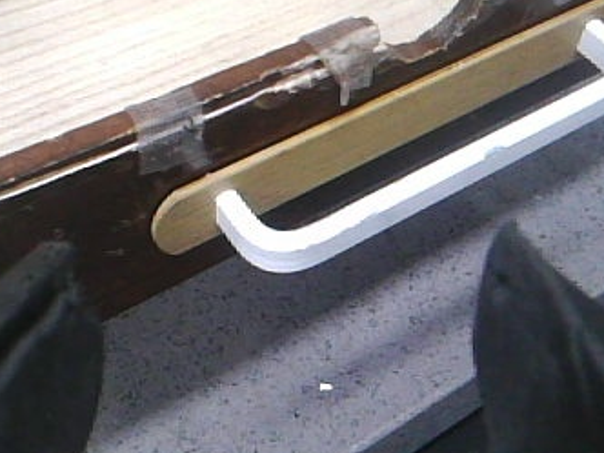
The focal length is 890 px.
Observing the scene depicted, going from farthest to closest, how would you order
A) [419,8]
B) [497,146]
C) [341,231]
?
[419,8] → [497,146] → [341,231]

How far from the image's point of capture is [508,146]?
285 mm

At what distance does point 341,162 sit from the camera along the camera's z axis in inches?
11.39

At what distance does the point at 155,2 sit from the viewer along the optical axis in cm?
37.7

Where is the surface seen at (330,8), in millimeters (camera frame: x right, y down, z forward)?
(12, -93, 375)

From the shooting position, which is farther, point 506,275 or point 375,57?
point 375,57

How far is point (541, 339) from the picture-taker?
10.1 centimetres

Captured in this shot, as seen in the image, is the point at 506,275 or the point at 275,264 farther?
the point at 275,264

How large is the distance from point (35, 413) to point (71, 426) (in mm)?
12

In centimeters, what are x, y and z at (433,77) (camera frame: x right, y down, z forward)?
(4.3, -4.8, 28.8)

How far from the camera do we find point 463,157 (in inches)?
11.06

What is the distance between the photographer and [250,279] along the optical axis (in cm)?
43.2

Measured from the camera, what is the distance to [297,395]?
0.397 meters

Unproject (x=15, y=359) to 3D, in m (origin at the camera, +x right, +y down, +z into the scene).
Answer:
(-0.029, 0.013, 0.092)

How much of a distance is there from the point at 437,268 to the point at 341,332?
0.059 metres

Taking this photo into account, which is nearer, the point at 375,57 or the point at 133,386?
the point at 375,57

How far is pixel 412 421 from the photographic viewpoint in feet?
1.299

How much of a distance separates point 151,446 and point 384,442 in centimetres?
9.7

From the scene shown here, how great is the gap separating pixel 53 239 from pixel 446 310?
0.735ft

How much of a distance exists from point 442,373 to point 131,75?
0.187 m

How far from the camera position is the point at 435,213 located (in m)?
0.456

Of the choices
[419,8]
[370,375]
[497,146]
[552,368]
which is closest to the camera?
[552,368]

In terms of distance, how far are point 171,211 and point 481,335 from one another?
15.8 centimetres
